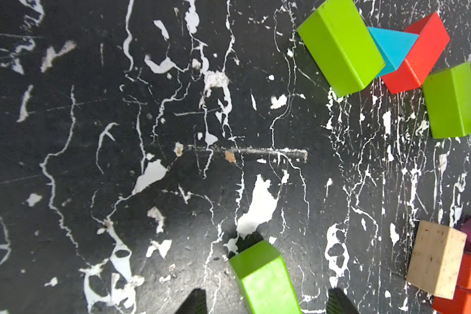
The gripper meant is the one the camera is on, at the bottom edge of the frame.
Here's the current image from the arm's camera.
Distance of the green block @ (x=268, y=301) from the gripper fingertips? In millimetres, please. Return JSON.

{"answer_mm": 54}

